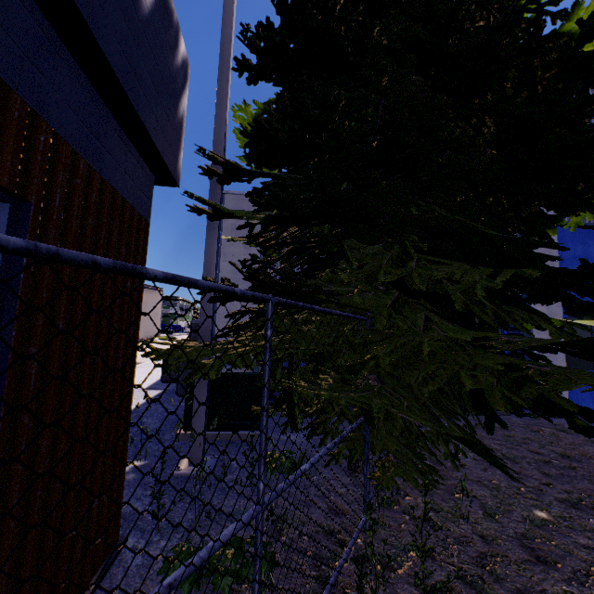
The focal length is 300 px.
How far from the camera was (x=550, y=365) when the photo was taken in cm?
238

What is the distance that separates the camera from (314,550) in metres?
2.73

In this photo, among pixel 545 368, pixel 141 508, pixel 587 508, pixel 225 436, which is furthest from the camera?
pixel 225 436

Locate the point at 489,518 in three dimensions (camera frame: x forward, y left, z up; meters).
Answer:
(3.31, -2.15, -2.47)

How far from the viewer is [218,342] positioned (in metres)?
3.96

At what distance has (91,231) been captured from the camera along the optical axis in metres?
2.01

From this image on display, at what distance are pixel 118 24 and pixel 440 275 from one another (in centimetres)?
304

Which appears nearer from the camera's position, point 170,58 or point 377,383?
point 377,383

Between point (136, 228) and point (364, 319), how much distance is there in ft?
7.82

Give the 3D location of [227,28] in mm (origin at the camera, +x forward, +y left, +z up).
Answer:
(4738, 1103, 4287)

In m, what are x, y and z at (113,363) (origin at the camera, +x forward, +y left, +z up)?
(2.41, 1.49, -0.54)

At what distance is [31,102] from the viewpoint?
145 centimetres

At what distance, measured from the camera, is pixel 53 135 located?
5.29 ft

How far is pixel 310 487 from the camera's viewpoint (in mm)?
3672

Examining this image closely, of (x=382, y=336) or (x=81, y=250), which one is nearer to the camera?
(x=81, y=250)

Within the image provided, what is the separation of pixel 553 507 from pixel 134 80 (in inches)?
238

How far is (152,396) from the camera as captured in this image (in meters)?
8.00

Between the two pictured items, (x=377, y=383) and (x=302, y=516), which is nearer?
(x=377, y=383)

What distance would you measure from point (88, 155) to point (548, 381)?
3.38 m

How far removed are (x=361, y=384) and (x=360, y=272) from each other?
1.43 m

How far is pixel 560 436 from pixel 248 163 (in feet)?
26.5

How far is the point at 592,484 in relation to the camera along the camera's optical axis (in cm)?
418

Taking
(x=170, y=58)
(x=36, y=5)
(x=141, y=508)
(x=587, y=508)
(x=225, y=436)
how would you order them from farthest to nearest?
(x=225, y=436), (x=587, y=508), (x=141, y=508), (x=170, y=58), (x=36, y=5)
